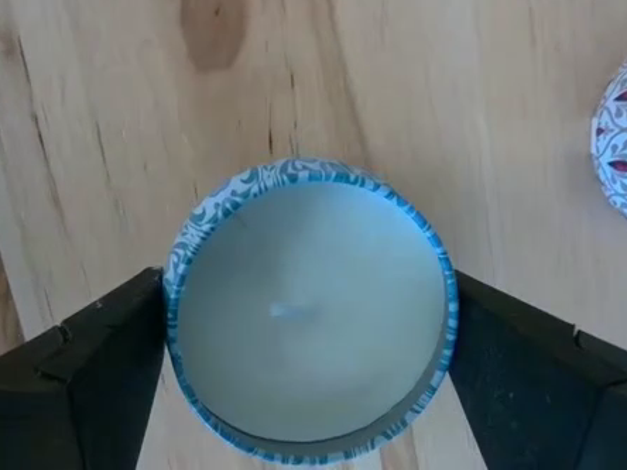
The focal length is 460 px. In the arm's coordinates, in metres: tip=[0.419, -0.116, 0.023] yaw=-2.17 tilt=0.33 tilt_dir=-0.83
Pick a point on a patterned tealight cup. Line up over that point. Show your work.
Patterned tealight cup: at (311, 288)
Spot straight below the gripper: (302, 299)
Offset right in the image ≈ 0.000 m
Offset up in the image ≈ 0.005 m
Image right, in the arm's axes = (cos(yaw), sin(yaw)) = (cos(-2.17), sin(-2.17)) = (-0.564, -0.826)
Image up, in the arm's axes = (-sin(yaw), cos(yaw)) = (0.826, -0.564)
Move = offset right × image right + offset up × image up = 0.000 × (-0.564, -0.826) + 0.005 × (0.826, -0.564) = (0.004, -0.003) m
Goal = tip + move = (0.419, -0.116) + (0.004, -0.003) = (0.423, -0.119) m
Length of the move = √(0.004² + (-0.003)²) = 0.005 m
Already lined up (within 0.02 m)? 0.005 < 0.02, so yes
